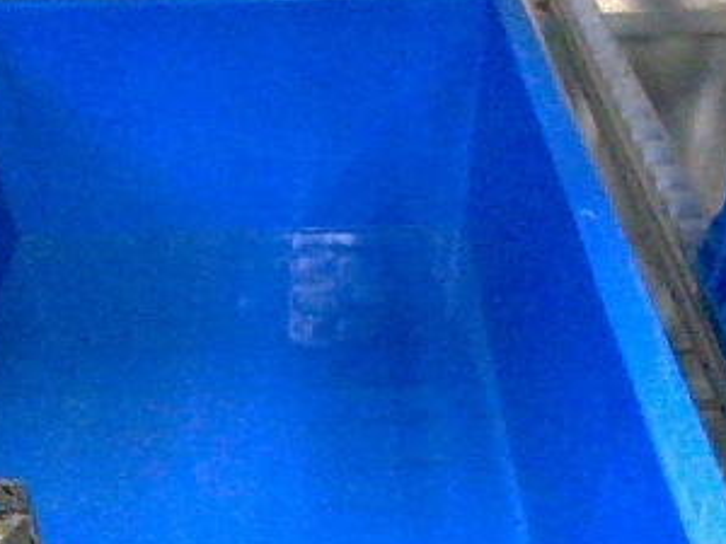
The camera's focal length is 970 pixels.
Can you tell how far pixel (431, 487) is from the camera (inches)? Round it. 20 in.
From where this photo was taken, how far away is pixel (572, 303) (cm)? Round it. 43 cm.
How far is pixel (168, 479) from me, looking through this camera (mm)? 517 mm.
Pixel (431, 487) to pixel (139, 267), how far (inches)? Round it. 11 in.
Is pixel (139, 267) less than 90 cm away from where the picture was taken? Yes.
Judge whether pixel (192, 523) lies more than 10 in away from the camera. Yes.
